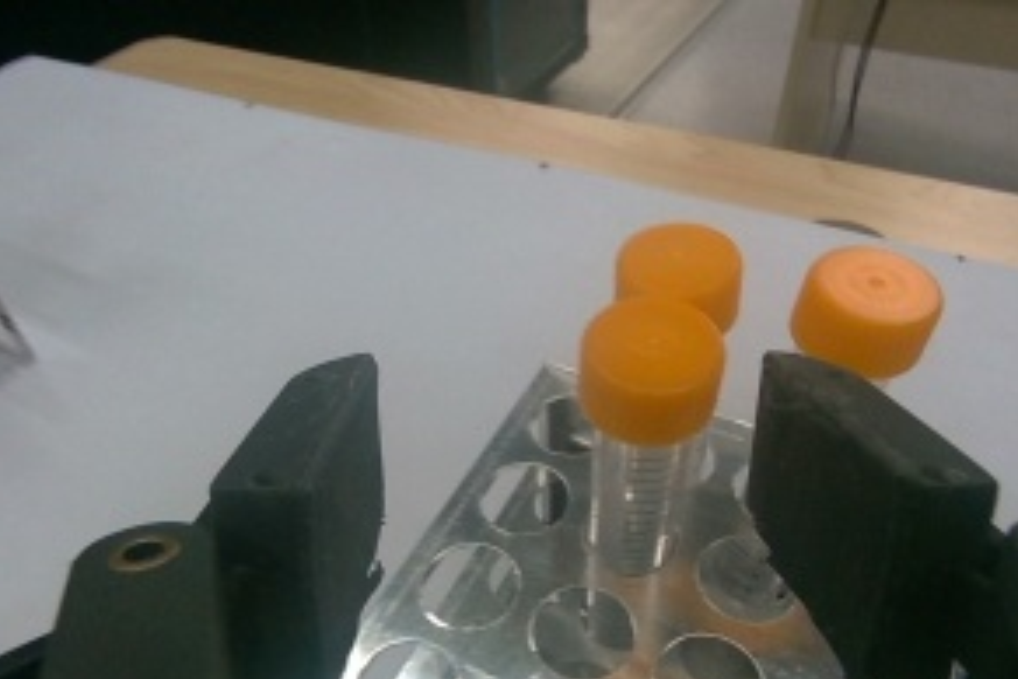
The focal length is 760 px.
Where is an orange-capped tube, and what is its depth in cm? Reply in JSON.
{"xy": [652, 341], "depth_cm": 10.9}
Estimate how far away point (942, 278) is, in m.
0.322
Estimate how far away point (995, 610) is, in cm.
6.9
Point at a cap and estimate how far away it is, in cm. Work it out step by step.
Position in the image: (676, 257)
Opposite edges: (620, 249), (741, 286)
Span in pixels = sqrt((741 - 620)**2 + (286 - 249)**2) = 127 px
True span ~ 2.1 cm
Depth = focal length * true span / span in pixels = 760 * 2.1 / 127 = 12.6 cm
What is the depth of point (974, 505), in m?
0.071
